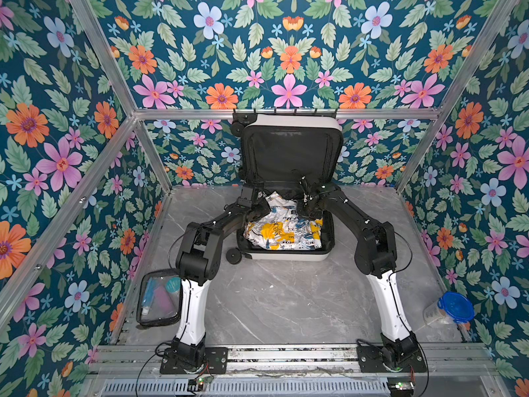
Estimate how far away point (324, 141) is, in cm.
89.6
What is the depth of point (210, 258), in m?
0.578
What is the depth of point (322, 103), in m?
0.928
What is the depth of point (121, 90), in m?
0.862
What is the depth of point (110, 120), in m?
0.841
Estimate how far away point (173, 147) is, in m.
1.082
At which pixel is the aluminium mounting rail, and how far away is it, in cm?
(107, 362), 76.3 cm
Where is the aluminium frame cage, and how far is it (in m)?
(44, 244), 0.568 m
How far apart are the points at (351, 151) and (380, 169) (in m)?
0.197
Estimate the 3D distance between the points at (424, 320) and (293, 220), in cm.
56.7
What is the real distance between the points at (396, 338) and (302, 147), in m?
0.667
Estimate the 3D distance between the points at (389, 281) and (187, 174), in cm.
98.9
